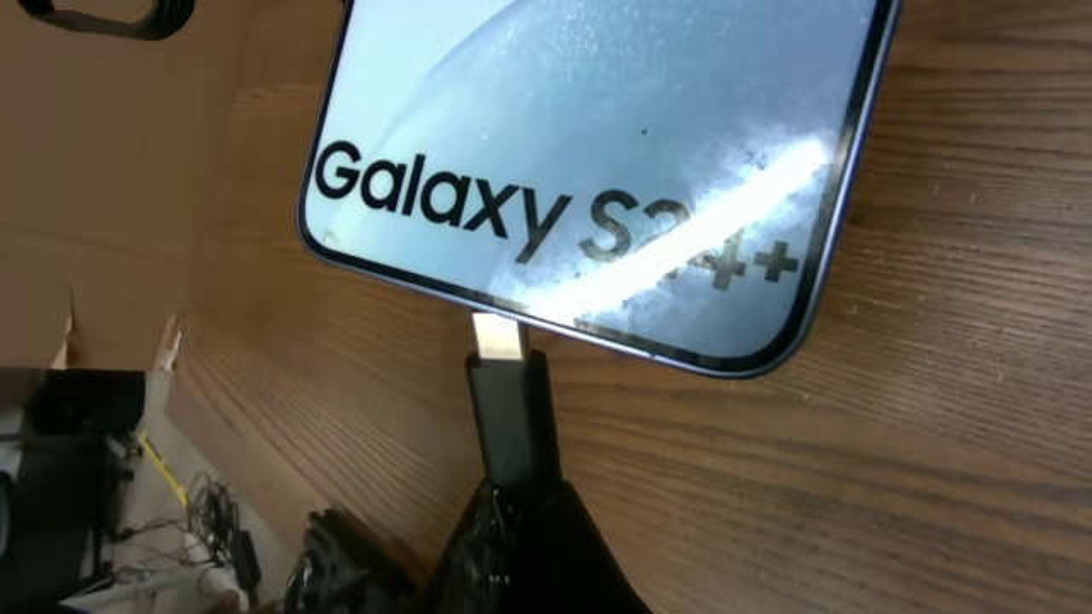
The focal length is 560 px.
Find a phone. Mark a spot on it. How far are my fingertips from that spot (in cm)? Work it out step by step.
Where the fingertips would meet: pixel (540, 507), depth ≈ 9.5 cm
Phone: pixel (582, 161), depth ≈ 7.6 cm
Forward = object depth − fingertip depth = 7.6 − 9.5 = -1.9 cm
Right of the fingertips ≈ 0.6 cm
Down from the fingertips ≈ -5.5 cm
Straight-line distance = √(forward² + right² + down²) = √((-1.9)² + 0.6² + (-5.5)²) = 5.8 cm
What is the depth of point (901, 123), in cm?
23.6
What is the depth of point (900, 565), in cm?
21.8
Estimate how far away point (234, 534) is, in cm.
226.2
